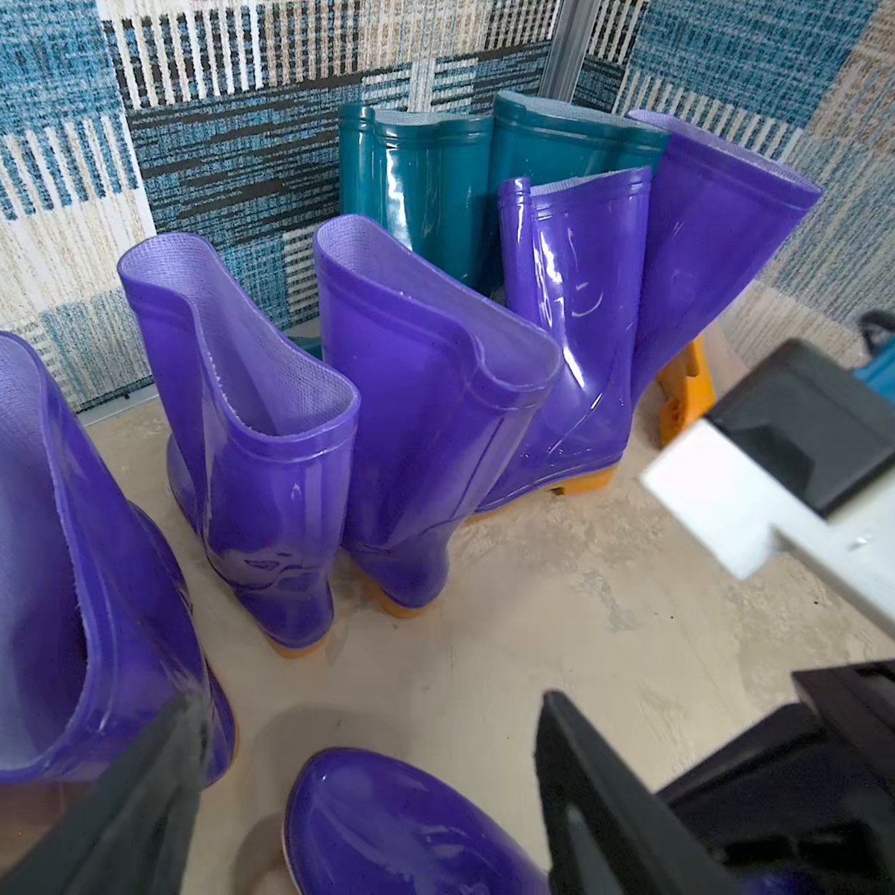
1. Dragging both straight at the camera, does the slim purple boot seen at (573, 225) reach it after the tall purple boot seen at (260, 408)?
Yes.
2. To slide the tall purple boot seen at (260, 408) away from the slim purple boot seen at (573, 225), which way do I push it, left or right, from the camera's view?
Left.
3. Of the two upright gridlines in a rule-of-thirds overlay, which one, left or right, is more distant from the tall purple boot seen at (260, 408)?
Right.
